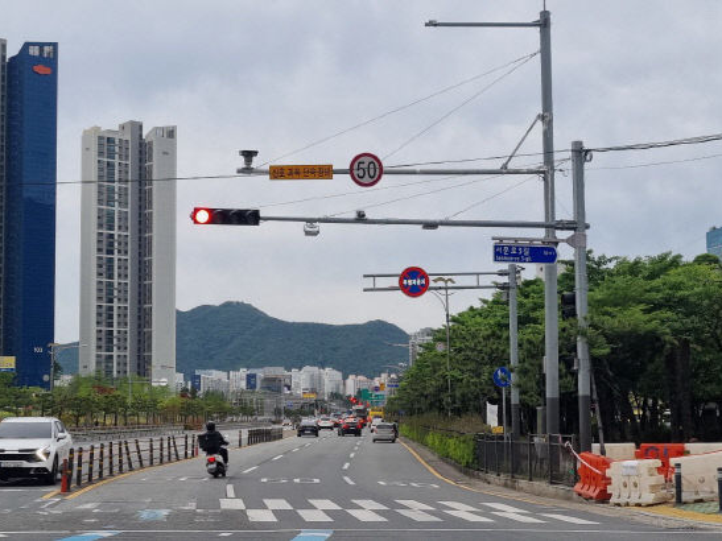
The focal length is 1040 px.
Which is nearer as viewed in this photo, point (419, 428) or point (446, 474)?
point (446, 474)

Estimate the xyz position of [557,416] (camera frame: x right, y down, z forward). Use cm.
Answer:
(535, 397, 2802)

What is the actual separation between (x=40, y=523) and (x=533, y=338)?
80.1ft

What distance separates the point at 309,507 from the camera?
68.7ft

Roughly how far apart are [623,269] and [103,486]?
1167 inches

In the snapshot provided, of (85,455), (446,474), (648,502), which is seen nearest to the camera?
(648,502)

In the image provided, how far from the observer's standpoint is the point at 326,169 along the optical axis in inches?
771

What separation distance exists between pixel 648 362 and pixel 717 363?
2885mm

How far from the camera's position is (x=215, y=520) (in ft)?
57.9

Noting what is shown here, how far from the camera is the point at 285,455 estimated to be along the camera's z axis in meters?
49.3

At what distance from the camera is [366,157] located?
20.2m

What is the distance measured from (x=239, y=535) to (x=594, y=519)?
6804 millimetres

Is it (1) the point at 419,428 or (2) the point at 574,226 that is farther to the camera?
(1) the point at 419,428

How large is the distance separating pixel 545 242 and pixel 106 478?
15057 millimetres

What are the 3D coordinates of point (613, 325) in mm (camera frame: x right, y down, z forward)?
(8958, 1947, 36526)

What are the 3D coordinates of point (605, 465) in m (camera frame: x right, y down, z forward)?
(5.15, 4.11, 21.69)

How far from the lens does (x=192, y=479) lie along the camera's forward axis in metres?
30.3

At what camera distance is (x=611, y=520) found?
59.6 ft

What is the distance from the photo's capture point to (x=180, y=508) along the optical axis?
2015 centimetres

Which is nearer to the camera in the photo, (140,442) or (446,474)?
(446,474)

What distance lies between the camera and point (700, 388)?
141 ft

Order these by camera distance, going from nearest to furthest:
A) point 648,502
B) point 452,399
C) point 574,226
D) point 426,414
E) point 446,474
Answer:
point 648,502, point 574,226, point 446,474, point 452,399, point 426,414

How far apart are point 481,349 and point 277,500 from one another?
27.5m
